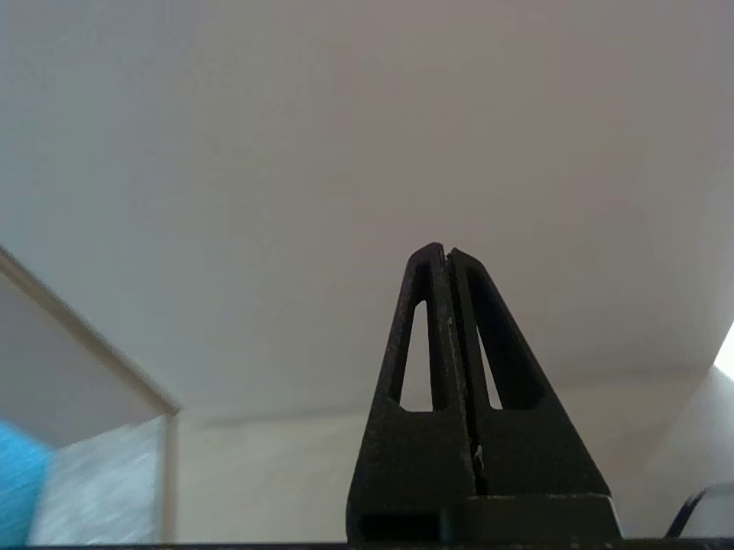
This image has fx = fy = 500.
> how far away is the surface at <71, 156> from the camera in this shot
(in m) Format: JSON
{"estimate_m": 0.492}
> how far away is the surface at <155, 264> from the camera in this shot
(in m) Format: JSON
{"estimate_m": 0.605}
> how far away is the surface at <373, 72> from the camera in this shot
(in m) Format: JSON
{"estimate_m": 0.431}
> how far away is the surface at <104, 140> from the camera in this shot
(in m) Format: JSON
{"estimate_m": 0.479}
> how far away is the surface at <700, 440> from the camera in this shot
(in m) Format: JSON
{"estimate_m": 0.730}
> how far away is the surface at <183, 218> from the camera in this shot
(in m) Format: JSON
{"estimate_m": 0.552}
